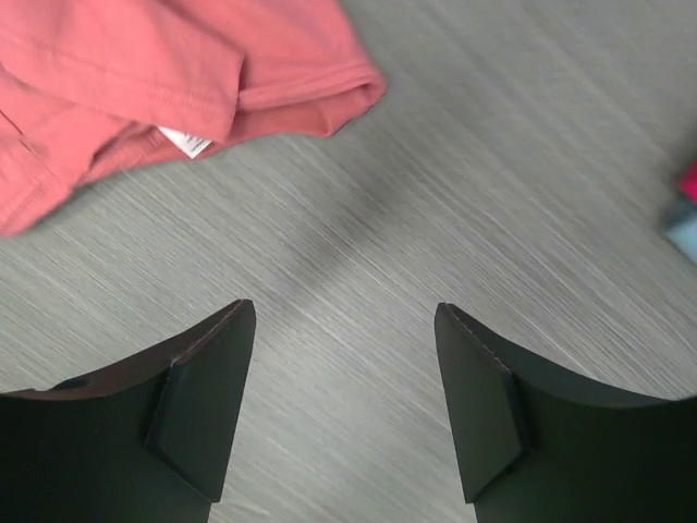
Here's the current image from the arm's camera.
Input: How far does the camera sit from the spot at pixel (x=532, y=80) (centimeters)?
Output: 24.6
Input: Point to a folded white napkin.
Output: Not in frame
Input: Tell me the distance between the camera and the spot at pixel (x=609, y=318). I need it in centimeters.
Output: 27.6
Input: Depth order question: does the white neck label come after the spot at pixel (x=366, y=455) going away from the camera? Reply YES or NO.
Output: NO
